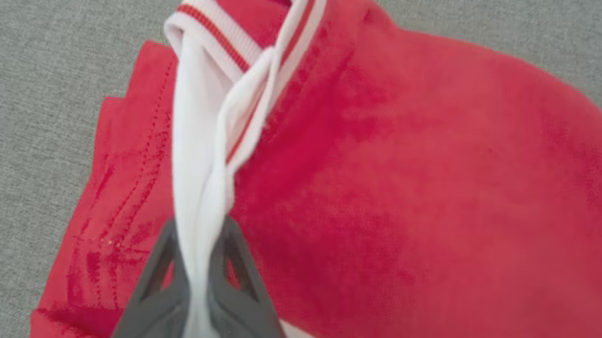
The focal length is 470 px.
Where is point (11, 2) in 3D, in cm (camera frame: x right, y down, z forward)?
(-12.2, -7.2, 18.3)

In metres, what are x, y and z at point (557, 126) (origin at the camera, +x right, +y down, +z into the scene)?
(0.075, -0.012, 0.155)

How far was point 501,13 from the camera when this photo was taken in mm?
188

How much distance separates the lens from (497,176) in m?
0.148

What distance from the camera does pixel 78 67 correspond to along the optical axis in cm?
17.1

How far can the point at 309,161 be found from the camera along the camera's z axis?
14.2 centimetres

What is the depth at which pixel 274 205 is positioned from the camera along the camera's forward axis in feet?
0.448

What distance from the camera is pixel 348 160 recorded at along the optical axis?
146 millimetres

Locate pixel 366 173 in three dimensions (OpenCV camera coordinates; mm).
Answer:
(19, 1, 145)

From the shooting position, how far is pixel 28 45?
6.87 inches

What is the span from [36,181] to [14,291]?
39mm

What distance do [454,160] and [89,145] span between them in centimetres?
12.1

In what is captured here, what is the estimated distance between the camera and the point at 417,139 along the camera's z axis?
0.151 m

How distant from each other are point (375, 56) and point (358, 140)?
0.088ft

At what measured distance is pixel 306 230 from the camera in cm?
13.6

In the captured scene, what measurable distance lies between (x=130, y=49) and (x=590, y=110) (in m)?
0.155
